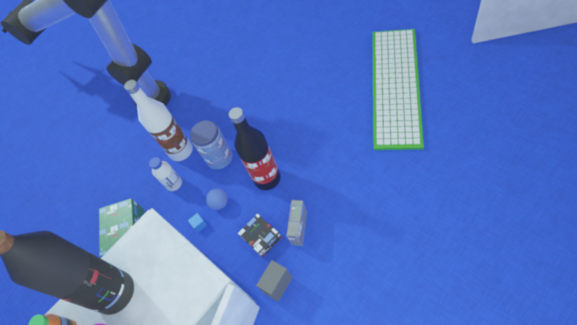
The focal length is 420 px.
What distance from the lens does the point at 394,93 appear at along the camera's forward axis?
3.967ft

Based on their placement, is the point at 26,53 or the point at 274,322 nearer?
the point at 274,322

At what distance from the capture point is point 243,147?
0.97m

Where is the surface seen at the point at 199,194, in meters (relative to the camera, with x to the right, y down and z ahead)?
(-0.249, 0.089, 1.178)

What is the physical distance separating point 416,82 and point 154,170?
0.77 meters

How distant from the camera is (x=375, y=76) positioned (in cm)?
125.3

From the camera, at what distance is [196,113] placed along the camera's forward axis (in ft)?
4.36

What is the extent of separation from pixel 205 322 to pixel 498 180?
2.571 ft

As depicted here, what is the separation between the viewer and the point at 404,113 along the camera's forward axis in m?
1.17

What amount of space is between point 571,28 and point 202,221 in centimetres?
118.4

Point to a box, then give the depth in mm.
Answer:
(274, 280), 938 mm

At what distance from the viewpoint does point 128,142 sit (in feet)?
4.33

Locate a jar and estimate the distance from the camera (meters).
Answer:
(211, 144), 1.104 meters

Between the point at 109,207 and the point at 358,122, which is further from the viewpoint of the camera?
the point at 358,122

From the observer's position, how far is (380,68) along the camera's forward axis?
126.1 cm

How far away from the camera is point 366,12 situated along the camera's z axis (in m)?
1.41

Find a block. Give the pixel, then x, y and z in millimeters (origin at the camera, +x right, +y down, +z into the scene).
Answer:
(197, 222), at (-237, 157, 1100)

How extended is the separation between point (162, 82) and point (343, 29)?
0.62 meters

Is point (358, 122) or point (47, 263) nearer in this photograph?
point (47, 263)

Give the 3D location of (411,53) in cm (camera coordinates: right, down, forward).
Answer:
(36.9, -32.5, 126.6)

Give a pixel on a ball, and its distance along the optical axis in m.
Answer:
(217, 198), 1.099 m
